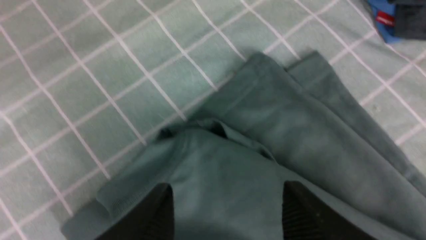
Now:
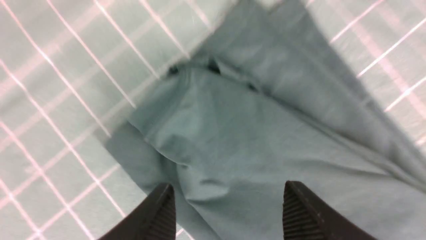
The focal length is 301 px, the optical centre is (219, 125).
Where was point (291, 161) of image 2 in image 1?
out of view
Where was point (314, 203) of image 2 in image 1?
on the gripper
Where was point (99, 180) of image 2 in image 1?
out of view
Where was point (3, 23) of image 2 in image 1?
out of view
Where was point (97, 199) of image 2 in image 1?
out of view
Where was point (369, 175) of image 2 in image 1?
out of view
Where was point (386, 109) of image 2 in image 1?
out of view
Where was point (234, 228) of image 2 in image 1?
out of view
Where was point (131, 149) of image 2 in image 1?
out of view
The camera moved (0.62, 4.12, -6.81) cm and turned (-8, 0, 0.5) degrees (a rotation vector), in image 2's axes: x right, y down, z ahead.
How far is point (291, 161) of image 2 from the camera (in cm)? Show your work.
In image 1: out of view, so can't triangulate
Depth ≈ 27.1 cm
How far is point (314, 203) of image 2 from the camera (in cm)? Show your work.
In image 1: it moves with the camera, so can't triangulate
Depth ≈ 9.5 cm
